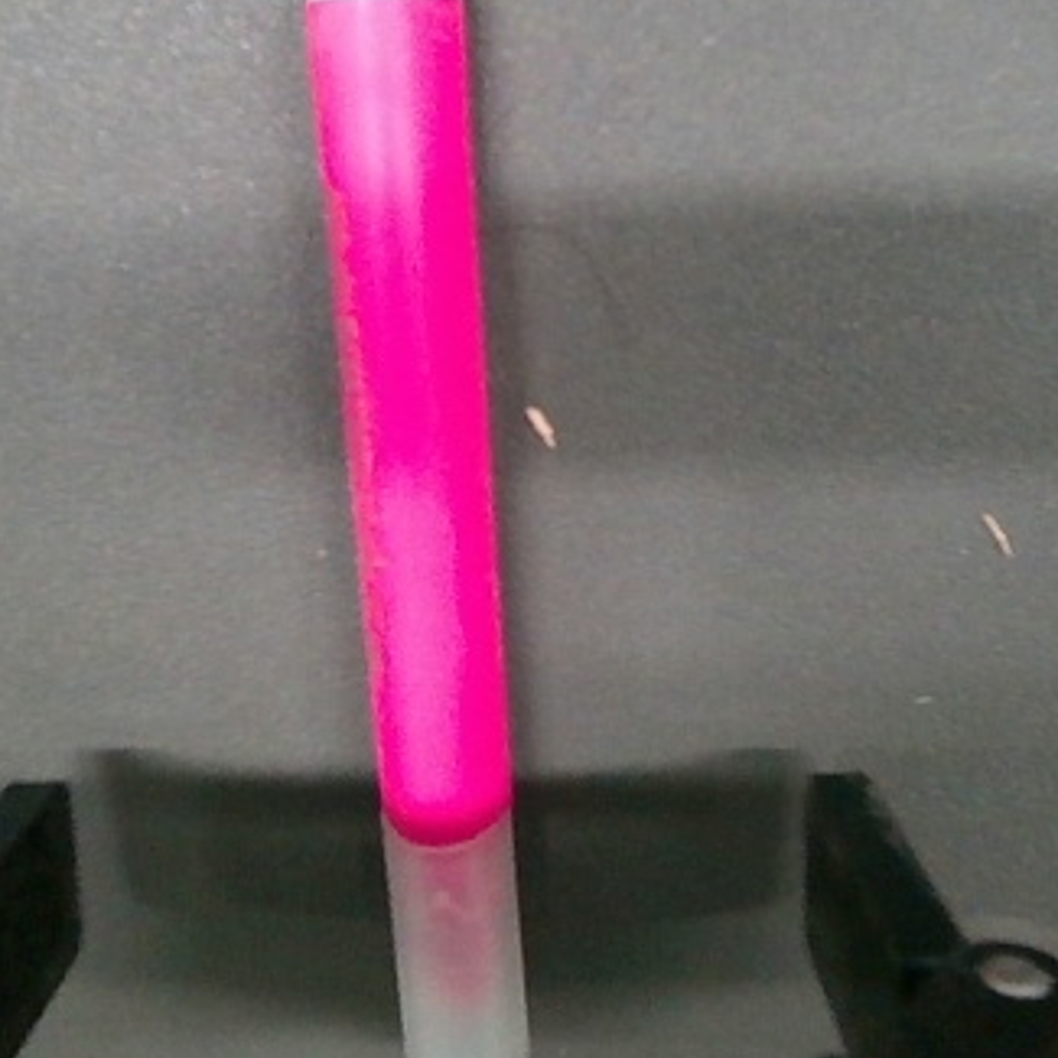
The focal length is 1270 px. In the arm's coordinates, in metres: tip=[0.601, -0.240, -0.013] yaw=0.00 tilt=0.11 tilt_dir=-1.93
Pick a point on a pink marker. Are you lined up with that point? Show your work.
Pink marker: at (421, 571)
Going straight down, the gripper lands at: (445, 862)
Gap right in the image ≈ 0.001 m
Gap up in the image ≈ 0.046 m
Image right, in the arm's axes = (cos(yaw), sin(yaw)) = (cos(0.00), sin(0.00)) = (1.000, 0.000)
Image up, in the arm's axes = (-sin(yaw), cos(yaw)) = (0.000, 1.000)
Move = gap right × image right + gap up × image up = 0.001 × (1.000, 0.000) + 0.046 × (0.000, 1.000) = (0.001, 0.046) m
Target = tip + move = (0.601, -0.240) + (0.001, 0.046) = (0.602, -0.194) m
Length of the move = √(0.001² + 0.046²) = 0.046 m
Lined up (within 0.02 m)? 0.046 ≥ 0.02, so no
